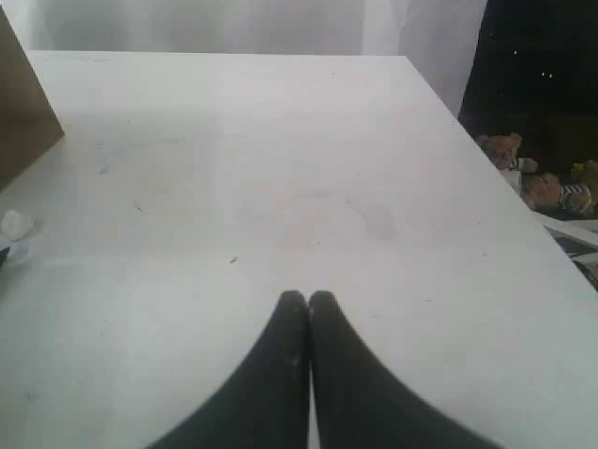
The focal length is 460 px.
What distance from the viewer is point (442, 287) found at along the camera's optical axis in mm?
335

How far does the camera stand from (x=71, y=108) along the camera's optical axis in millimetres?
506

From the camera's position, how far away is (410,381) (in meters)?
0.276

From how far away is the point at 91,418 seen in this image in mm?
247

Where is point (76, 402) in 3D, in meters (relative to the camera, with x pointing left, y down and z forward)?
(0.118, 0.094, 0.253)

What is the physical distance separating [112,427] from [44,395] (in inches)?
1.71

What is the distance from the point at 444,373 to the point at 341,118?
0.333 metres

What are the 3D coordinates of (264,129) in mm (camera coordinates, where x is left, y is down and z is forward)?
(38, -103, 501)

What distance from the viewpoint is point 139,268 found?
32.9 cm

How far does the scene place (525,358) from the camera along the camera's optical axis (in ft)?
0.961

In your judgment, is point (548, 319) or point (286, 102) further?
point (286, 102)

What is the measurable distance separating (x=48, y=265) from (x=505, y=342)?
309 millimetres

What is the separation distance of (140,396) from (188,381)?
0.085 ft

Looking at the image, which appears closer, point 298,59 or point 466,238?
point 466,238

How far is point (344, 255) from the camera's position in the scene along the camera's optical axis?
13.93 inches

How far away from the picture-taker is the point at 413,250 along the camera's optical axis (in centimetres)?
36.4

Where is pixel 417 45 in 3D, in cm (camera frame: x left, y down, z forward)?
(-19.2, -29.1, 75.0)

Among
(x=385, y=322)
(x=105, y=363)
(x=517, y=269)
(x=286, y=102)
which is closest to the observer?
(x=105, y=363)

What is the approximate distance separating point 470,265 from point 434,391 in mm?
119

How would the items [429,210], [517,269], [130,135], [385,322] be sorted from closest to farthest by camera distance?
[385,322]
[517,269]
[429,210]
[130,135]

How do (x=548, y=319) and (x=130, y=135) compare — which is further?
(x=130, y=135)

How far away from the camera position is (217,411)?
71 mm

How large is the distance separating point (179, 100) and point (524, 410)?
456mm
